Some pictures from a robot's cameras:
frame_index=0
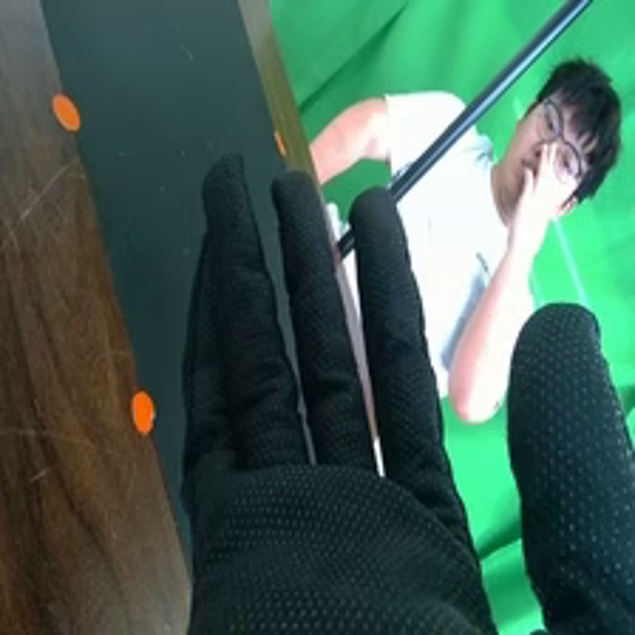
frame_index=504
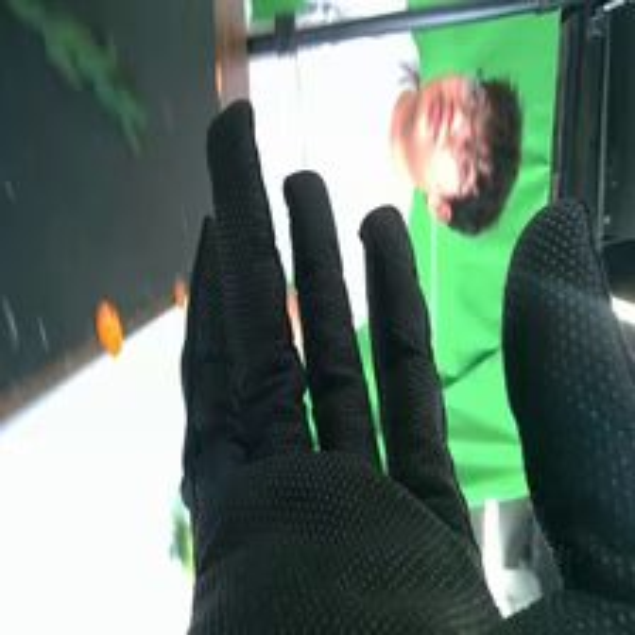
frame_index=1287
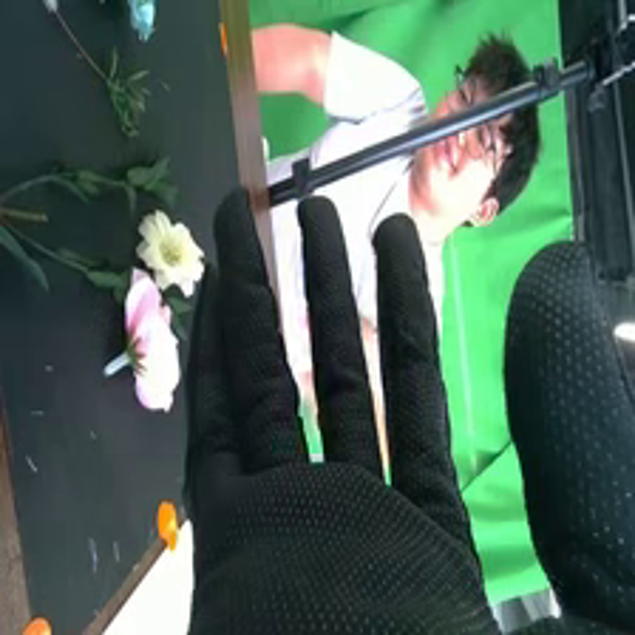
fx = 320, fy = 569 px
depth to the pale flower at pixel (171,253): 227 millimetres
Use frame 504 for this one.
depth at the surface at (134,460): 209 millimetres
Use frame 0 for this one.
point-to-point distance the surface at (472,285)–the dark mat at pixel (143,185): 733 millimetres
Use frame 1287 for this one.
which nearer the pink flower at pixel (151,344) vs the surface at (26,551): the surface at (26,551)
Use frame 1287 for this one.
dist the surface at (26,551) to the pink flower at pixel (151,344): 78 millimetres
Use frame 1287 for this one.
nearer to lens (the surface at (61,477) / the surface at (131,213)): the surface at (61,477)
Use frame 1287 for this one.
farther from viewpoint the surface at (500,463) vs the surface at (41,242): the surface at (500,463)
